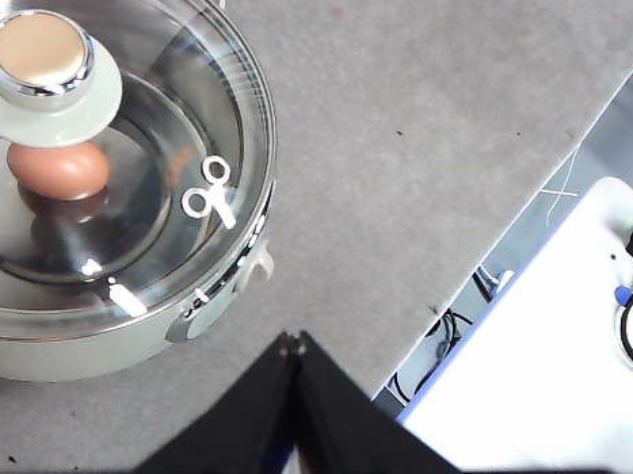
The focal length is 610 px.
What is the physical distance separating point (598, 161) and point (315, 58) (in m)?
1.269

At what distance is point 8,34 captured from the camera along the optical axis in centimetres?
26.9

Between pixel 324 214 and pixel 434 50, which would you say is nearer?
pixel 324 214

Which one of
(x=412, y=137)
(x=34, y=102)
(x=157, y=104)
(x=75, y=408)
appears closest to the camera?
(x=34, y=102)

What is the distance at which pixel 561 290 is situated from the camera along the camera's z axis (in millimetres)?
559

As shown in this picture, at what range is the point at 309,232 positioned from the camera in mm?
493

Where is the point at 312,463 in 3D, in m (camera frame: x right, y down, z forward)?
(-0.001, 0.037, 0.100)

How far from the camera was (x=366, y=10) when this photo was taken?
1.938ft

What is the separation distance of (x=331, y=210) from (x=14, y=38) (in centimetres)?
28.6

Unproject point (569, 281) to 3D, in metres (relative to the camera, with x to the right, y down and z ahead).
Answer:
(0.227, 0.039, 0.565)

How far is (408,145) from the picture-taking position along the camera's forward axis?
550mm

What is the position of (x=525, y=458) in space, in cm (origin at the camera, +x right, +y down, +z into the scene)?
(16.2, 17.2, 49.0)

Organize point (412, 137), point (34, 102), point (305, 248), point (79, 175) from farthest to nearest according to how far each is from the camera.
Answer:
1. point (412, 137)
2. point (305, 248)
3. point (79, 175)
4. point (34, 102)

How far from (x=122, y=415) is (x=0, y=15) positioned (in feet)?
0.853

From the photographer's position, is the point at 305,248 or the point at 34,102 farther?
the point at 305,248

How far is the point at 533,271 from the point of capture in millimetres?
562

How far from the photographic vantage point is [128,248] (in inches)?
16.22

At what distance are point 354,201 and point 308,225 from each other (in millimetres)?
48

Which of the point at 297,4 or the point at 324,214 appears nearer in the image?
the point at 324,214

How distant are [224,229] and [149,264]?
95 millimetres

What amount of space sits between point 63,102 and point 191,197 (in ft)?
0.324

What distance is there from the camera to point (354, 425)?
0.090 metres

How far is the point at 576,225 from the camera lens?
0.593 meters
